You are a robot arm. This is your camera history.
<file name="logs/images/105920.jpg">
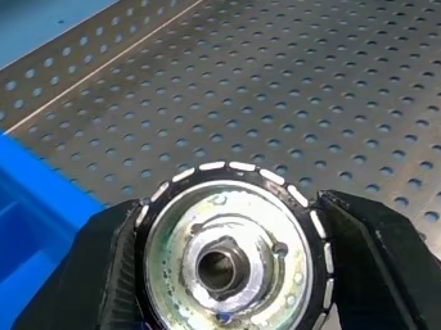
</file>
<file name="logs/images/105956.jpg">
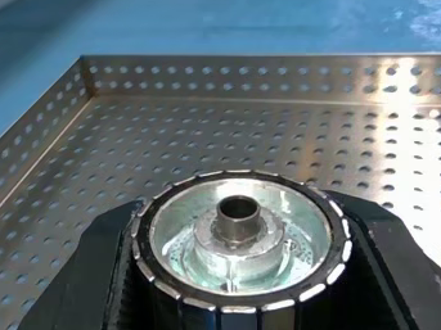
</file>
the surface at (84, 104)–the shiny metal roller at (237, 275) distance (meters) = 0.38
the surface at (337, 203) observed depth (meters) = 0.09
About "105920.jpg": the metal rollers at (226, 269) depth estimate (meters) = 0.09
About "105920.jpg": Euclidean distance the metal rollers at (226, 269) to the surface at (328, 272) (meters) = 0.02
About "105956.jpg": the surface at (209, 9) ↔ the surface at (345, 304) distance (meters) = 0.53
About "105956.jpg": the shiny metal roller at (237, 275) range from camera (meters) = 0.08
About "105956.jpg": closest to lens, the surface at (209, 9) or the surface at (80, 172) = surface at (80, 172)
